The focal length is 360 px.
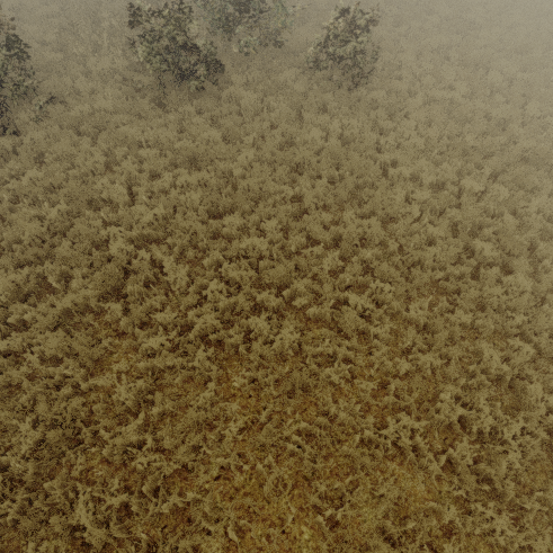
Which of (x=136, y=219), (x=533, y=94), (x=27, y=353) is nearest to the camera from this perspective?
(x=27, y=353)

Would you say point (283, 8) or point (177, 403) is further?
point (283, 8)

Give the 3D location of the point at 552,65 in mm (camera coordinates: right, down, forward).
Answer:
(11636, -8835, 14585)

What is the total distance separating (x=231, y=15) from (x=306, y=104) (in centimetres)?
431

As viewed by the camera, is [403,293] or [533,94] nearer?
[403,293]

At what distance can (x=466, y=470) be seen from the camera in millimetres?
5703

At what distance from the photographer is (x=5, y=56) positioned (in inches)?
426

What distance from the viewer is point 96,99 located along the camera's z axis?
12528mm

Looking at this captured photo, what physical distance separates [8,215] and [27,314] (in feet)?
10.4

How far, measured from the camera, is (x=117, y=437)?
6.10 meters

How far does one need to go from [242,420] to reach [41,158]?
9899 millimetres

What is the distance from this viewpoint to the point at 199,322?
289 inches

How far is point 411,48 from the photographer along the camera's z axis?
1493cm

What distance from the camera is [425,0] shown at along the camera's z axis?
17.7 metres

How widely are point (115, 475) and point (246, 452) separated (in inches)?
86.2

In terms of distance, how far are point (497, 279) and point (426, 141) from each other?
577 cm

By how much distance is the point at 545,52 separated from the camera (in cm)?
1520

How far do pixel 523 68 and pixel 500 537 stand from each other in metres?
17.3

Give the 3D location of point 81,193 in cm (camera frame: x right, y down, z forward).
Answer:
(-497, -212, 982)

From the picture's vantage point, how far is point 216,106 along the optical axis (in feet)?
42.2

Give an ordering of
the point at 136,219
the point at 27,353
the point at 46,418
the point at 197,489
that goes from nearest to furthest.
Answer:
the point at 197,489
the point at 46,418
the point at 27,353
the point at 136,219

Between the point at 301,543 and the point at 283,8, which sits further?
the point at 283,8

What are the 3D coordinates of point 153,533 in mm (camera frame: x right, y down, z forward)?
(-1903, 4040, 5681)
